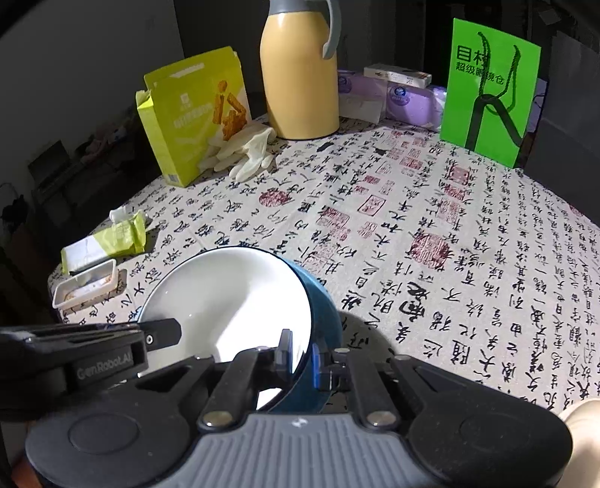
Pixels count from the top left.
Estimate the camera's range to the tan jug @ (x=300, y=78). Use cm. 40.0 centimetres.
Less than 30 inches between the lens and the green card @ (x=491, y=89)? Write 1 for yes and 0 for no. 1
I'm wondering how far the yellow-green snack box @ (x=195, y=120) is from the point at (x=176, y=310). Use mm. 355 millimetres.
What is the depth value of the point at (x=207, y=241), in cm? 33.4 centimetres.
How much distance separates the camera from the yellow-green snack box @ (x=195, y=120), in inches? 15.1 inches.
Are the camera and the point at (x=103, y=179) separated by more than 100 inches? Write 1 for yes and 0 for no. 0
